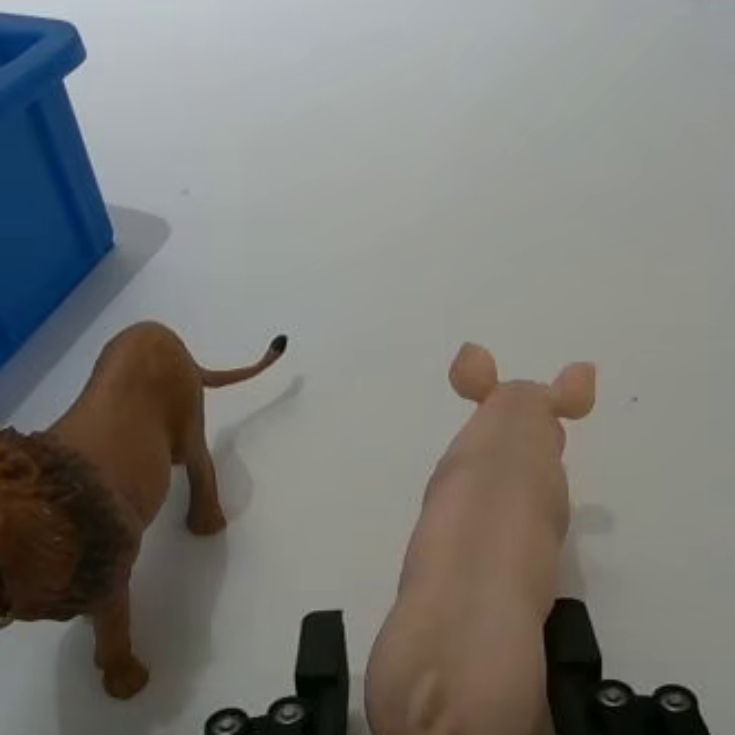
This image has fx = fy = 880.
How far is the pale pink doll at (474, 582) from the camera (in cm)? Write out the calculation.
Real span ≈ 2.9 cm
Edge pixels: (401, 573), (557, 594)
Span in the image = √((557 - 401)² + (594 - 573)²) = 157 px
Depth = focal length · real span / span in the image = 880 · 2.9 / 157 = 16.3 cm
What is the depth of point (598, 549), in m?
0.205
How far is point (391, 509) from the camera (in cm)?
21.7
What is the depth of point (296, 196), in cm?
31.8
